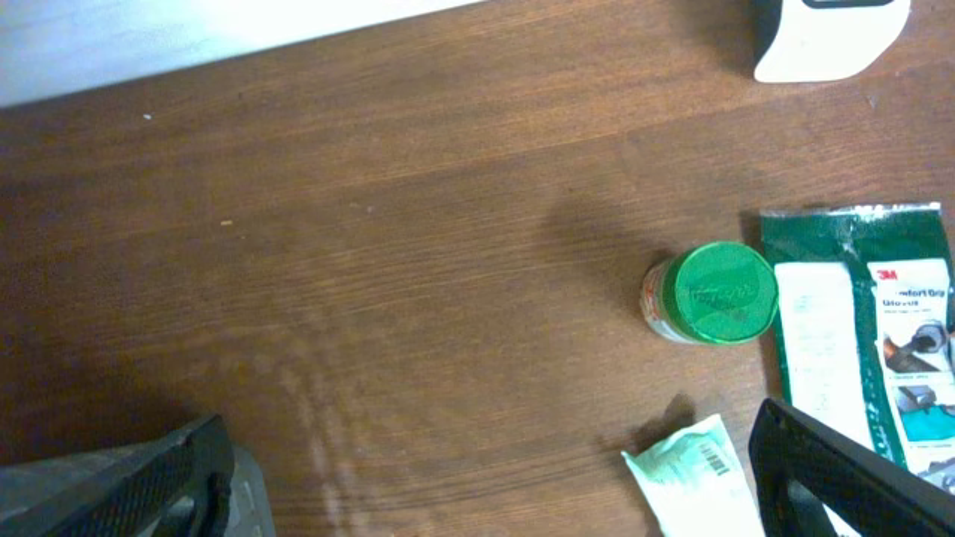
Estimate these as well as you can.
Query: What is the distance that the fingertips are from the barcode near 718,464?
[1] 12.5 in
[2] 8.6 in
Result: 1
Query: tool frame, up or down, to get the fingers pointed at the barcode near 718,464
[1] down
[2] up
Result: 1
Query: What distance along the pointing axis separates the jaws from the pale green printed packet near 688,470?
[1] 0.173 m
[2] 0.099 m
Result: 1
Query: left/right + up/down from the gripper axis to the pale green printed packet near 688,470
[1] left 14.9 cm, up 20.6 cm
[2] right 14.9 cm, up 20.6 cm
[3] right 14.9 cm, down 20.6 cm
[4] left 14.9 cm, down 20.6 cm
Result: 3
